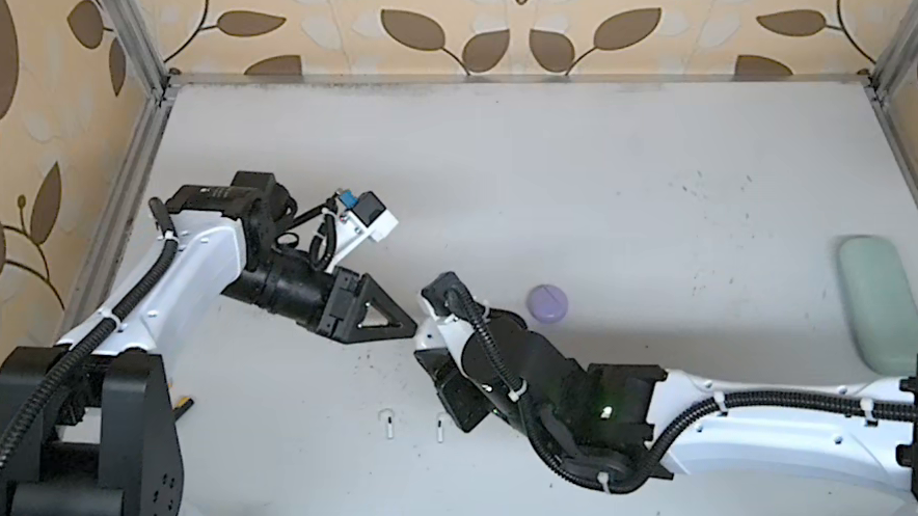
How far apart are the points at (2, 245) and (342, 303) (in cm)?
46.6
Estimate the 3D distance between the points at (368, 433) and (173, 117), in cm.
60.5
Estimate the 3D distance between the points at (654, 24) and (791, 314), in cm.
47.6
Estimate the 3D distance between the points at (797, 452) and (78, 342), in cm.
45.9
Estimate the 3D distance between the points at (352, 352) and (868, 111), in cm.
86.0
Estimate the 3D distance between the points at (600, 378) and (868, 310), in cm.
49.4
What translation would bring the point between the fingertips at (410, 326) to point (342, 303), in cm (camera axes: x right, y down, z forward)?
-5.8, -3.6, -6.9
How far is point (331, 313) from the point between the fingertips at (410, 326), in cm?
10.5
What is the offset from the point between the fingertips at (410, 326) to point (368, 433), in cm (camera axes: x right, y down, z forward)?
-5.7, 14.5, 9.9
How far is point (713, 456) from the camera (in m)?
0.531
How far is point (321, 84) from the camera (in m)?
1.223
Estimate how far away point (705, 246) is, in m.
1.036
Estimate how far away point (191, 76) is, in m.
1.268
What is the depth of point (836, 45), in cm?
120.6
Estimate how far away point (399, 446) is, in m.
0.876
